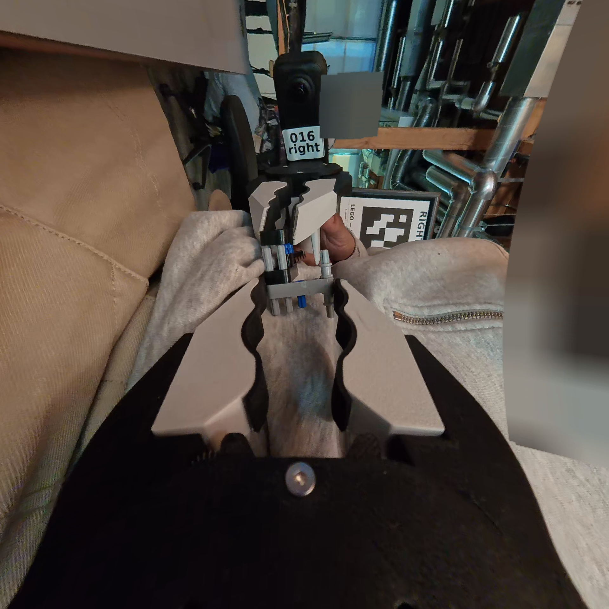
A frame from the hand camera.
[request] Depth of the surface at (323, 203) minus depth of the surface at (31, 498)?
[reply] about 9.9 centimetres
[request] Depth of the surface at (269, 166) minus depth of the surface at (68, 120)?
[reply] about 170.4 centimetres
[request] Depth of the surface at (402, 131) minus depth of the surface at (251, 336)?
[reply] about 244.2 centimetres
